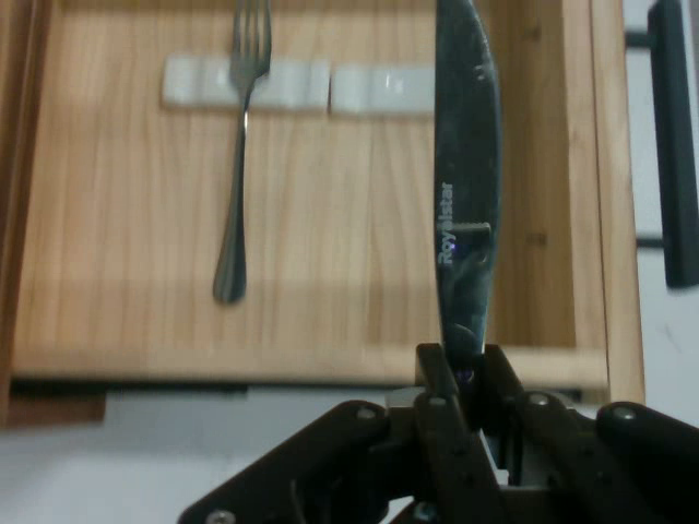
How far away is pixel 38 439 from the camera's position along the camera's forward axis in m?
0.437

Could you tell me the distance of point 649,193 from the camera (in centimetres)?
45.2

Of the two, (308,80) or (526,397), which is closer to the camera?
(526,397)

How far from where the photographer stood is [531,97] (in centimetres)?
42.4

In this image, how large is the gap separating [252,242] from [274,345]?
0.070 m

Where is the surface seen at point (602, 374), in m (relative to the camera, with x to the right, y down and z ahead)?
(0.118, 0.053, 0.312)

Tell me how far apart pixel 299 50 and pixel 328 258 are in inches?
5.78

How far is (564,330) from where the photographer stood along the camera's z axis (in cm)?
33.3

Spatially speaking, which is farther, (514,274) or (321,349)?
(514,274)

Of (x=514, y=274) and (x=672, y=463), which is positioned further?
(x=514, y=274)

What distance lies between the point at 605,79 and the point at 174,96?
27.0 centimetres

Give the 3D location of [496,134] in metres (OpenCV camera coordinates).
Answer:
(0.037, -0.032, 0.167)

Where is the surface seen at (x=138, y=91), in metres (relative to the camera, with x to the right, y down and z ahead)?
(-0.146, -0.117, 0.458)

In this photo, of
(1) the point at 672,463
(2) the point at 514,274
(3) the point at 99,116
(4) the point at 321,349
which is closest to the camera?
(1) the point at 672,463

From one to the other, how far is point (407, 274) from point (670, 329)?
0.176 m

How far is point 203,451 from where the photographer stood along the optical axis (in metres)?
0.434

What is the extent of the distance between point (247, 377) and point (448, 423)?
20.7 cm

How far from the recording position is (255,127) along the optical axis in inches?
17.73

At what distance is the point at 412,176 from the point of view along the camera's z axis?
44.3cm

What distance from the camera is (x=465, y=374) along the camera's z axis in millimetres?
175

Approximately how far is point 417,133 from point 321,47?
0.296 ft

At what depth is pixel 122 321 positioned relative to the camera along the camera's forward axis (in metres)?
0.431

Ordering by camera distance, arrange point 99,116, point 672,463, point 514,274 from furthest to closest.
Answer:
point 99,116
point 514,274
point 672,463
